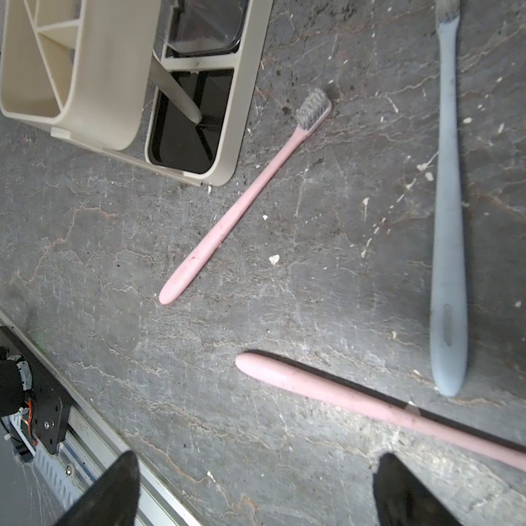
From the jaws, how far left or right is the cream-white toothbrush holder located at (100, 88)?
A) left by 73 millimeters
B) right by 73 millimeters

A) left by 73 millimeters

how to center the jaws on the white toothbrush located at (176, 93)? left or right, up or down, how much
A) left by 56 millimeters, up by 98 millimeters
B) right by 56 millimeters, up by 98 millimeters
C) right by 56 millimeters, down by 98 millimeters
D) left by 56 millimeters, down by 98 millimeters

A) left by 56 millimeters, up by 98 millimeters

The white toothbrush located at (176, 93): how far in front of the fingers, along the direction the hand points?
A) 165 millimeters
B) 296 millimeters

A) 165 millimeters

